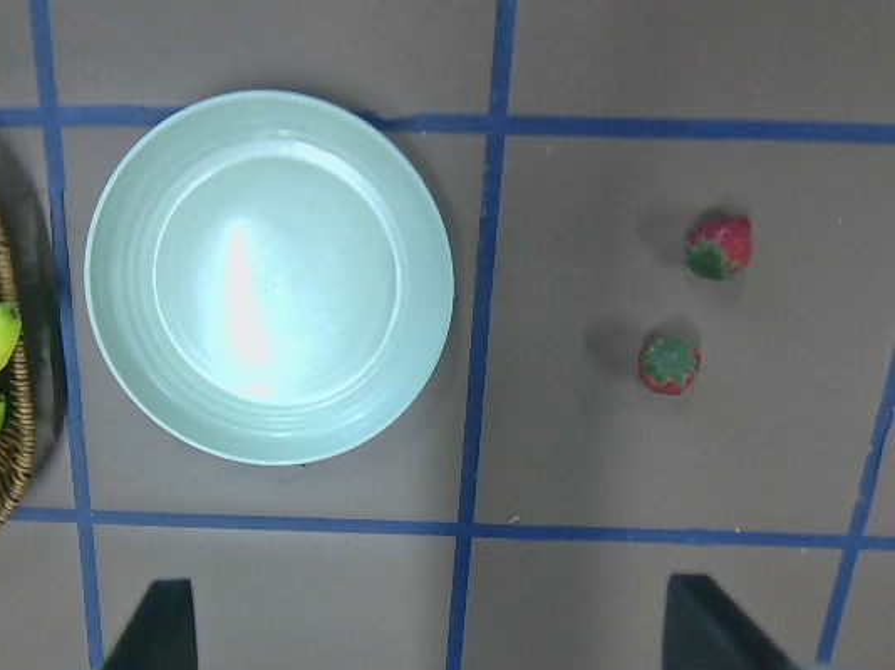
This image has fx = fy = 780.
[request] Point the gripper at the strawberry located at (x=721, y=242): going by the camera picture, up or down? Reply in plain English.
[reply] Up in the wrist-cam view.
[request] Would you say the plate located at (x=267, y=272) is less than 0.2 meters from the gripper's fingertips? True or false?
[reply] False
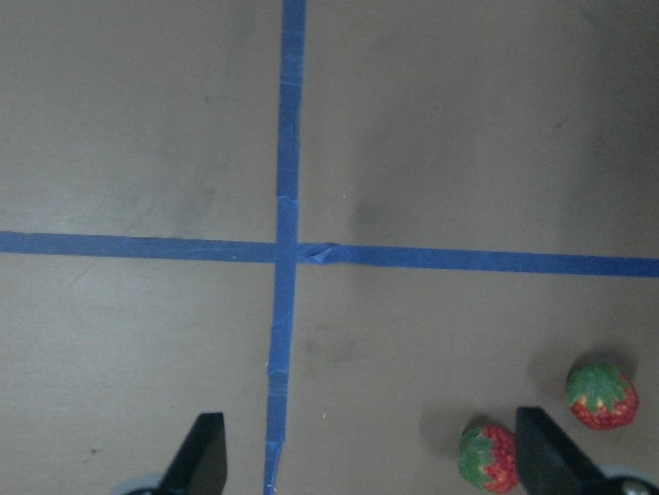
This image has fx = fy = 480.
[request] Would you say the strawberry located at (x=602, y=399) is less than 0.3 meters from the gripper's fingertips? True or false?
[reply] True
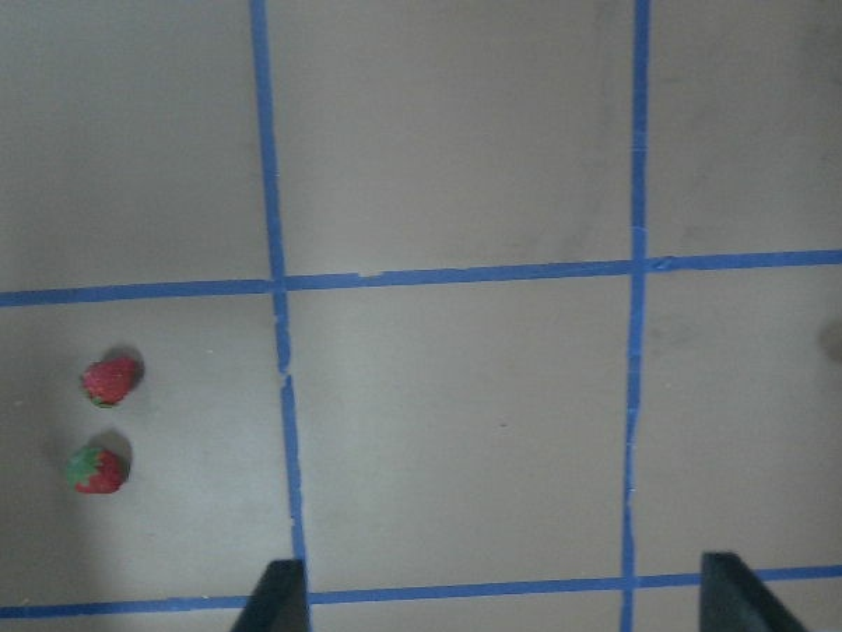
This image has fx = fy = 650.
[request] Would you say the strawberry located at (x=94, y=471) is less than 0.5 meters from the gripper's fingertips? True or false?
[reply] True
